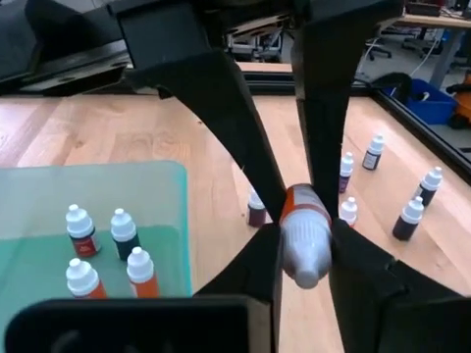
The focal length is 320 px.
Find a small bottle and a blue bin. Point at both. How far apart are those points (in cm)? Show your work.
Small bottle: pixel (140, 273), depth ~ 21.5 cm
Blue bin: pixel (433, 109), depth ~ 247.1 cm
Gap across the image ~ 148.1 cm
Depth gap = 247.1 - 21.5 = 225.6 cm
Distance = sqrt(gap across the image**2 + depth gap**2) = sqrt(148.1**2 + 225.6**2) = 269.9 cm
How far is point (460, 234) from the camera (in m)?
0.331
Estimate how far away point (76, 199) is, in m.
0.265
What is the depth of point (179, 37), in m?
0.094
